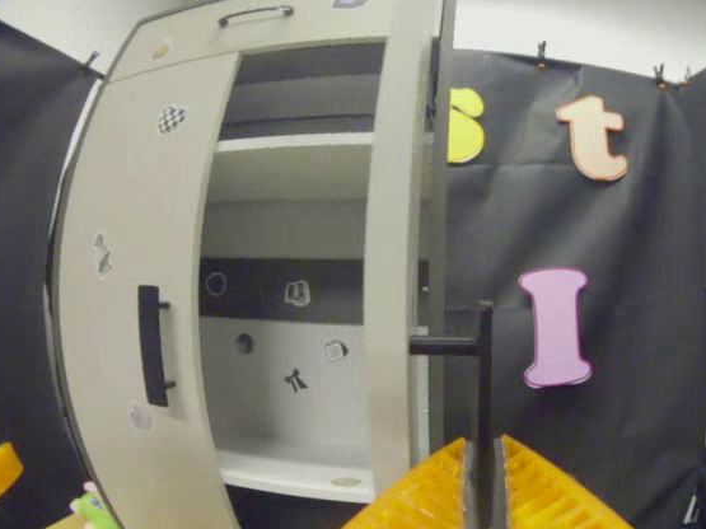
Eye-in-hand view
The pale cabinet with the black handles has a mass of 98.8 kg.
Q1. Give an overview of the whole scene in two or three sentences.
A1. A pale cabinet with black handles and scattered stickers stands in front of black sheeting, with one door open to show empty-looking shelves. Yellow, orange and purple cutout letters are fixed to the sheeting on the right. The orange fingers of a gripper reach in from the bottom, near the open door's handle.

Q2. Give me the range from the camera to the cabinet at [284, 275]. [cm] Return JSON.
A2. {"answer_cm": 72.6}

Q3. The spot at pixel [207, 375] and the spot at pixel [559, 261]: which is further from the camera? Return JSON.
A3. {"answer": "spot at pixel [559, 261]"}

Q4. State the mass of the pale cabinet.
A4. 98.8 kg

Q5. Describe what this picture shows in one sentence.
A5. A gripper with orange fingers is close to the black handle of an open door on a pale cabinet, with black sheeting and colorful cutout letters behind it.

